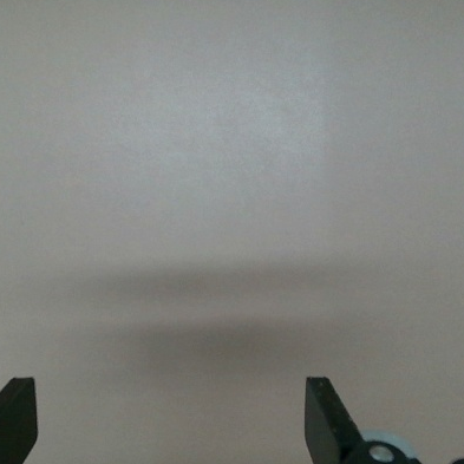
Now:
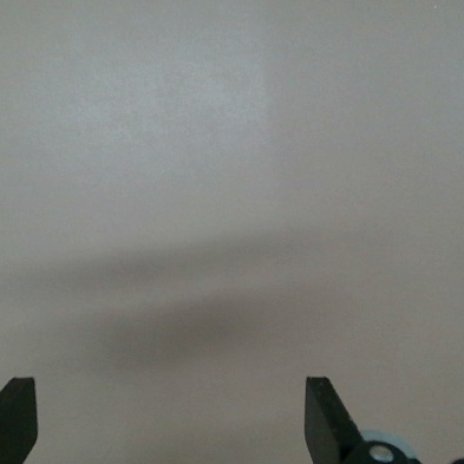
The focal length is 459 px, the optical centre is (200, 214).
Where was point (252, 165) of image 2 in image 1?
[302, 199]
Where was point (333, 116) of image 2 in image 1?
[390, 156]
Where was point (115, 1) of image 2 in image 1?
[184, 31]
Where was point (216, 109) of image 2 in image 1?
[272, 140]
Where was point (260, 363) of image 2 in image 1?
[293, 398]
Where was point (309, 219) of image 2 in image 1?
[357, 258]
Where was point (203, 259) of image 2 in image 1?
[245, 286]
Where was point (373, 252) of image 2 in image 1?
[421, 298]
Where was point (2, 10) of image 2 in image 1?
[80, 34]
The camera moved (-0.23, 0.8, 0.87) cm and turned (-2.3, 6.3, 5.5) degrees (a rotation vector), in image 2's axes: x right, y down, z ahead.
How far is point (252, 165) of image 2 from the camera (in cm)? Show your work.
Same point in image 1: (302, 199)
Lens distortion: small
Corrected for the turn = (302, 199) rotated by (2.3, -6.3, -5.5) degrees = (248, 174)
Parallax in y = 174 − 165 = 9 px, too small to triangulate
Estimated depth ≈ 47.2 cm
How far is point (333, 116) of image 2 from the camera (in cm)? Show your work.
Same point in image 1: (390, 156)
Lens distortion: small
Corrected for the turn = (390, 156) rotated by (2.3, -6.3, -5.5) degrees = (327, 125)
Parallax in y = 125 − 116 = 9 px, too small to triangulate
Estimated depth ≈ 47.3 cm
